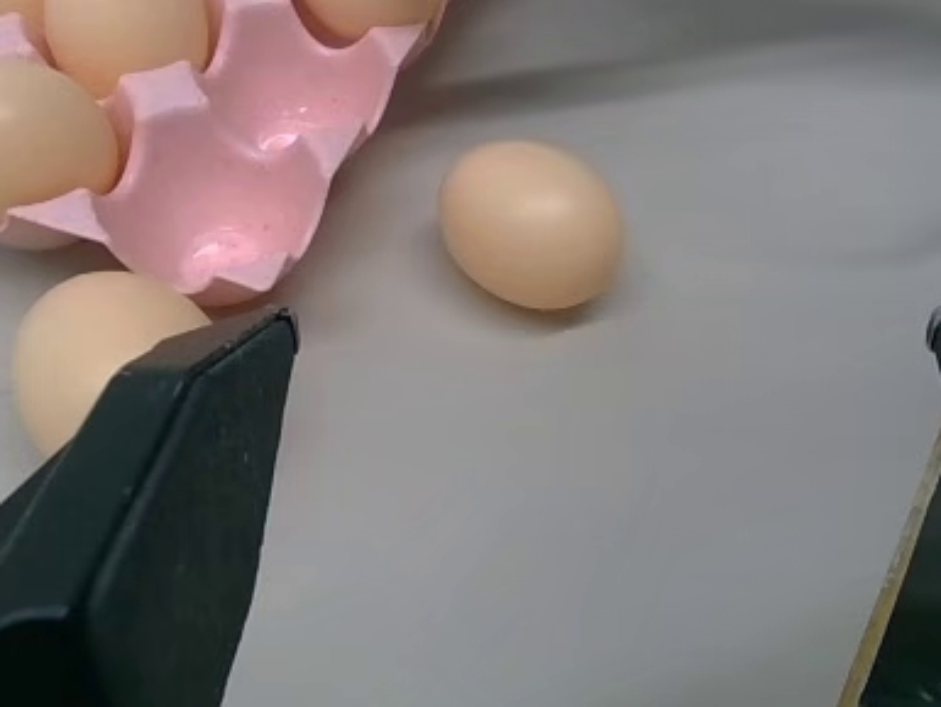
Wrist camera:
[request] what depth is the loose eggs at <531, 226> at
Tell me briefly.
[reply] The camera is separated from the loose eggs at <531, 226> by 22.3cm.
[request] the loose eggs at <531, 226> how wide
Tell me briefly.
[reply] The physical width of the loose eggs at <531, 226> comes out to 4.4cm.
